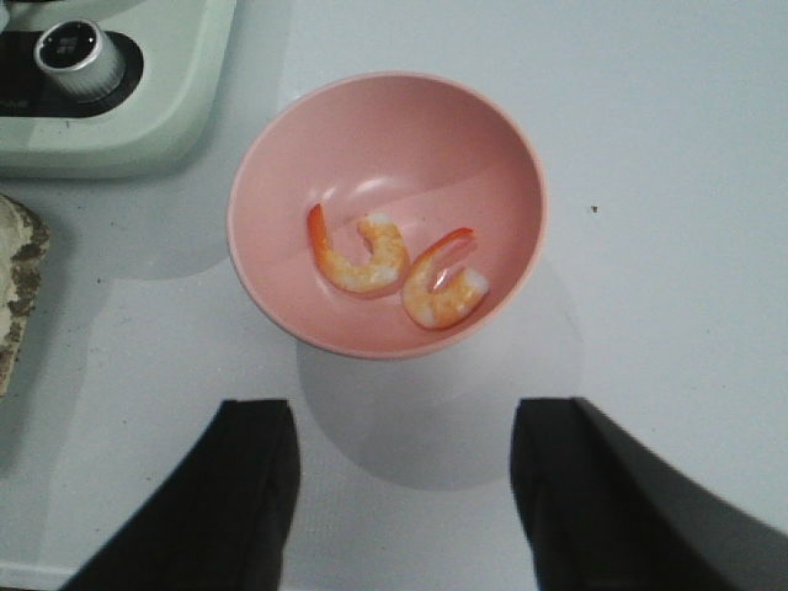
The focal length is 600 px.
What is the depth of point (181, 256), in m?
0.322
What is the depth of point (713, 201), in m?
0.310
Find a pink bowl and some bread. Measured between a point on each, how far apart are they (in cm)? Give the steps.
Pink bowl: pixel (409, 147), depth: about 30.7 cm
Bread: pixel (22, 230), depth: about 28.5 cm
Difference in the image plane: about 18.7 cm
Depth difference = 30.7 - 28.5 = 2.2 cm
Distance = sqrt(difference in the image plane^2 + depth difference^2) = sqrt(18.7^2 + 2.2^2) = 18.8 cm
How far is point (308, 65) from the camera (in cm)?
36.3
